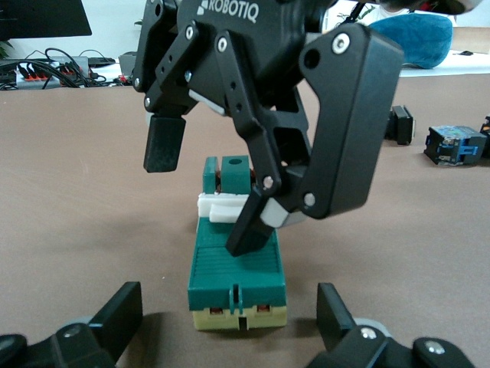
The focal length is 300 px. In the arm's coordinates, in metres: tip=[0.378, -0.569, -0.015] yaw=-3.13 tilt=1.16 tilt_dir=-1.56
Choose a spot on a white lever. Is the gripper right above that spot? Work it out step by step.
White lever: pixel (218, 209)
Going straight down, the gripper lands at: (228, 299)
Offset right in the picture ≈ -0.004 m
Offset up in the picture ≈ 0.014 m
Picture right, in the arm's axes = (cos(yaw), sin(yaw)) = (cos(-3.13), sin(-3.13)) = (-1.000, -0.012)
Picture up, in the arm's axes = (-sin(yaw), cos(yaw)) = (0.012, -1.000)
Move = offset right × picture right + offset up × picture up = -0.004 × (-1.000, -0.012) + 0.014 × (0.012, -1.000) = (0.004, -0.014) m
New position = tip + move = (0.378, -0.569) + (0.004, -0.014) = (0.382, -0.583) m
Distance to move = √(0.004² + (-0.014)²) = 0.015 m
Lined up (within 0.02 m)? 0.015 < 0.02, so yes
